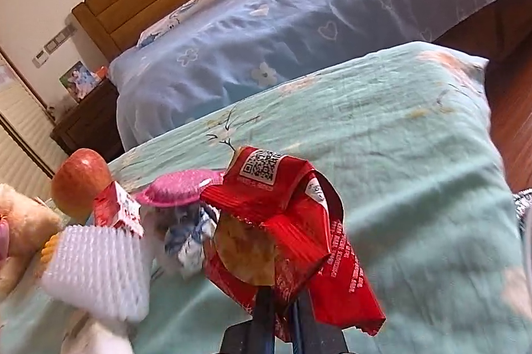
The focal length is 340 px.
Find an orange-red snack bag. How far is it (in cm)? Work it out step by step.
Location: (272, 191)
Opposite edges: (283, 305), (310, 163)
Apparent size = sqrt((310 - 283)^2 + (305 - 163)^2) = 145 px
Physical size: about 5.0 cm
Depth = focal length * physical size / apparent size = 340 * 5.0 / 145 = 11.7 cm
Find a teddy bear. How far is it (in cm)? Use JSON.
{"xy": [5, 224], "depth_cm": 39.4}
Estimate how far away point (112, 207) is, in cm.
27.3
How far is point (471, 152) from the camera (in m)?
0.178
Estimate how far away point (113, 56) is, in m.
2.027
